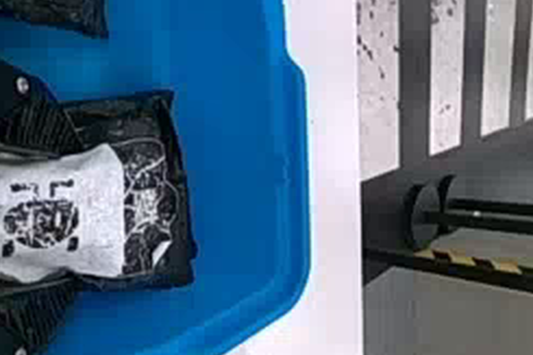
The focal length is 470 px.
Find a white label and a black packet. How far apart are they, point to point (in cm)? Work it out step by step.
White label: pixel (46, 199), depth ≈ 17.2 cm
Black packet: pixel (29, 9), depth ≈ 17.9 cm
Gap across the image ≈ 7.4 cm
Depth gap = 17.9 - 17.2 = 0.7 cm
Total distance = sqrt(gap across the image^2 + depth gap^2) = sqrt(7.4^2 + 0.7^2) = 7.4 cm
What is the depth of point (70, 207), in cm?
17.9
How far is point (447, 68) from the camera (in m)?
2.351
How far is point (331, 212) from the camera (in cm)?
38.7
